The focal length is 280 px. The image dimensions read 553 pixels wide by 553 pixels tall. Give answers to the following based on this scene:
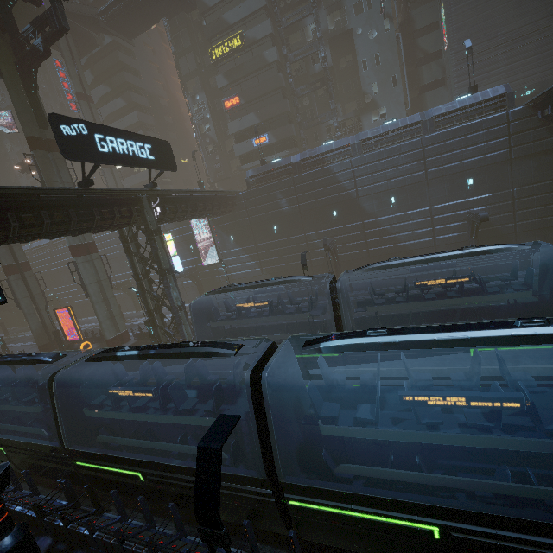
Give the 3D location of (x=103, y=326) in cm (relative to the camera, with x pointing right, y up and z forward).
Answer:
(-1600, -459, 2553)

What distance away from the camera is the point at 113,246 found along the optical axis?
130ft

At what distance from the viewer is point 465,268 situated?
24.8m

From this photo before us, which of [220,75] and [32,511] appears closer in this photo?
[32,511]

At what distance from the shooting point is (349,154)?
26656mm

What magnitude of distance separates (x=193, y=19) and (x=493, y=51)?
38.7m

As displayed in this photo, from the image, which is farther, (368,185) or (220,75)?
(220,75)

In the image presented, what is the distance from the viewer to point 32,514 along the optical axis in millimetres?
9148

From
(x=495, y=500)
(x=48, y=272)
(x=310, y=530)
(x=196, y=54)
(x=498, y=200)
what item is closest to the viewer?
(x=495, y=500)

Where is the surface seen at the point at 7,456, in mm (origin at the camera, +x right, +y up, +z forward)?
(-11871, -7946, 12195)

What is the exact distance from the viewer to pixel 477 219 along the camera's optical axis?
21641 mm

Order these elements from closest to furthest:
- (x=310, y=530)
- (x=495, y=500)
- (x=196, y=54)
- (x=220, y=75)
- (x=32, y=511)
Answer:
(x=495, y=500)
(x=310, y=530)
(x=32, y=511)
(x=220, y=75)
(x=196, y=54)

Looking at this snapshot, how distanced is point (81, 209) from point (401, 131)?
83.6 feet

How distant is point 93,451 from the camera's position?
30.8ft

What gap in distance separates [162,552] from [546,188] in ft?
104

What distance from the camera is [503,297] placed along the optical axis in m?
10.1

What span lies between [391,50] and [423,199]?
21281 mm

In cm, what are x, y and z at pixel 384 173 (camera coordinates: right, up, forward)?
(999, 951, 2547)

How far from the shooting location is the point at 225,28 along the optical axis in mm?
35688

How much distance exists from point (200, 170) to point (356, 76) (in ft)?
117

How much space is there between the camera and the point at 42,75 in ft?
199

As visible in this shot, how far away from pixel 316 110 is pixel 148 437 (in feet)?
134

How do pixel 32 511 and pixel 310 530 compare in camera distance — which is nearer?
pixel 310 530
